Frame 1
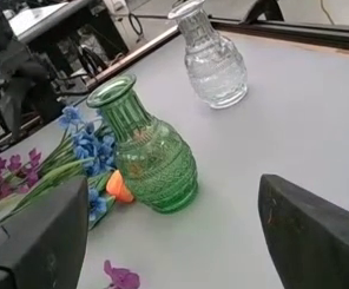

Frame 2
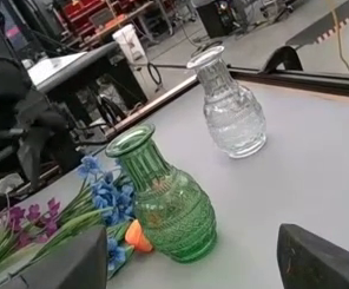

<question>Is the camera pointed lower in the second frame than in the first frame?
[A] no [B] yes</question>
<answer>A</answer>
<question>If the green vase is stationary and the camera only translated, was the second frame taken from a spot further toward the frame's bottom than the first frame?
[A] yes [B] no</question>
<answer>B</answer>
